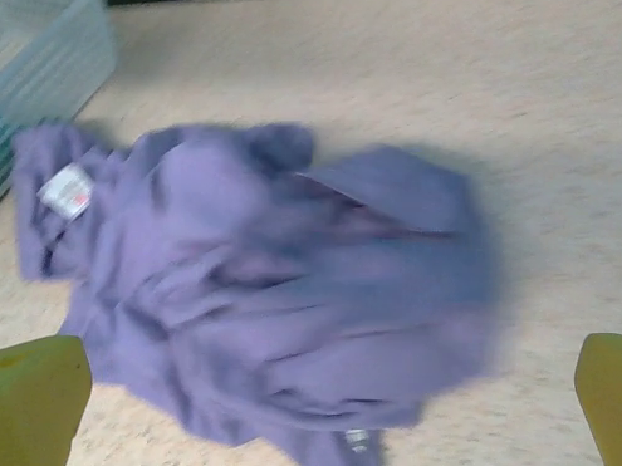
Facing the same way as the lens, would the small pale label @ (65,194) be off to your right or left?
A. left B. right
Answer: A
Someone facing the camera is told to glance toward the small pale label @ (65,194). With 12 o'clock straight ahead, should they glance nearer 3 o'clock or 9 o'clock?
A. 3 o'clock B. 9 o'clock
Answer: A
